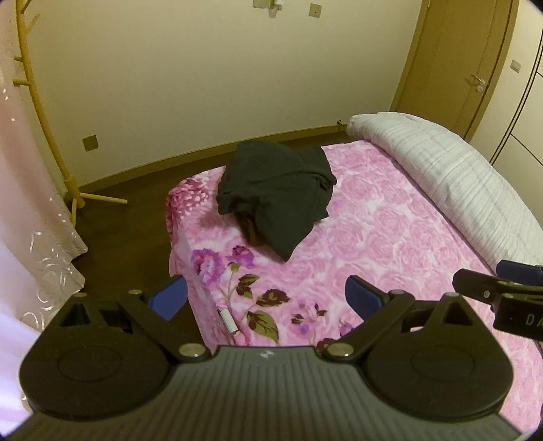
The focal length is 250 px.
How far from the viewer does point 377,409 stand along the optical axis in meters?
0.040

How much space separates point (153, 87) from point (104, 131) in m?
0.385

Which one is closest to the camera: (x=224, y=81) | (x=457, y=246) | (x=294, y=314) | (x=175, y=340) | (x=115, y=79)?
(x=175, y=340)

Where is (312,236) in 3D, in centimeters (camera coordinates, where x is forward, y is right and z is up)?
(64.9, 10.1, -2.9)

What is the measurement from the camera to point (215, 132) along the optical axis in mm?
1645

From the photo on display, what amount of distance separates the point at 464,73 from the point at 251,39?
1768 mm

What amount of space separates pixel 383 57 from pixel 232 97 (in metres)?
1.461

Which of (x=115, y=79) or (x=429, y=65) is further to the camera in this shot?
(x=429, y=65)

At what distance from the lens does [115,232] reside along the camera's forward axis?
116.9cm

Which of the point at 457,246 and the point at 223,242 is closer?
the point at 223,242

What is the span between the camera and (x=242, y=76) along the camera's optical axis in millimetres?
1438

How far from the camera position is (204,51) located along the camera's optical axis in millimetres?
1178

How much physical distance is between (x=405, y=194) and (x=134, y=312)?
958mm

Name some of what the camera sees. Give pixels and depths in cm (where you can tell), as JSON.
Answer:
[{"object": "dark garment", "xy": [277, 193]}, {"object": "curtain", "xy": [31, 217]}, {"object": "bed", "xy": [390, 244], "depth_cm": 68.1}, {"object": "white quilt", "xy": [451, 183], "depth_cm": 78.7}, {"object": "wooden rack", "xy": [44, 112]}]

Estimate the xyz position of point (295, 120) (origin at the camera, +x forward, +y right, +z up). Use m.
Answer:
(1.939, 0.185, 0.842)

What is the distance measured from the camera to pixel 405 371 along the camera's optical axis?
0.162 feet

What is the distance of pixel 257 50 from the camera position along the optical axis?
1.341 meters

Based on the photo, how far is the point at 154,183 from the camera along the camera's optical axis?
1.455 m
